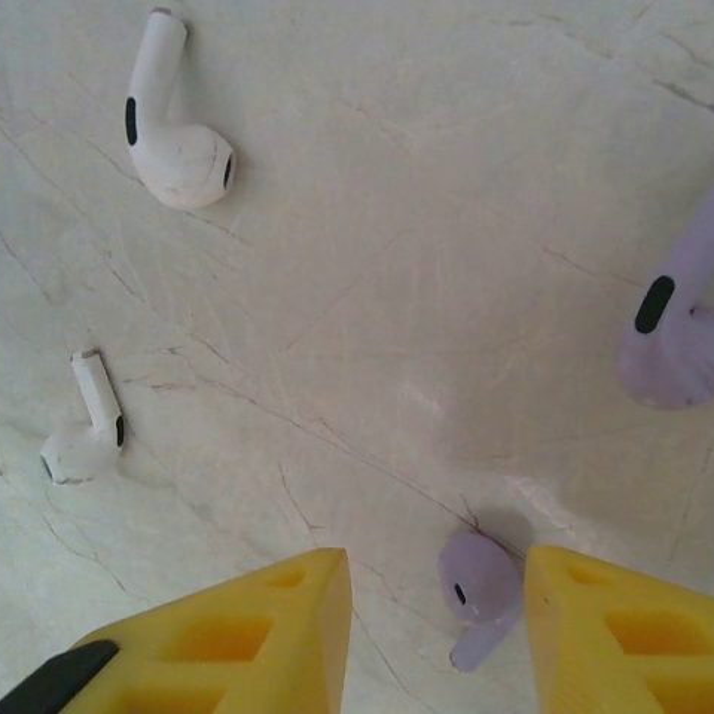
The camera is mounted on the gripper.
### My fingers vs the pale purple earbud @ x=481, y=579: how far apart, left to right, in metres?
right by 0.009 meters

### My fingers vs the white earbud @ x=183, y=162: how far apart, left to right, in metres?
left by 0.043 meters

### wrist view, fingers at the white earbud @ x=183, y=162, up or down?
up

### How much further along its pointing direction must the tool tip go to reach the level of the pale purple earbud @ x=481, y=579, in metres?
0.010 meters

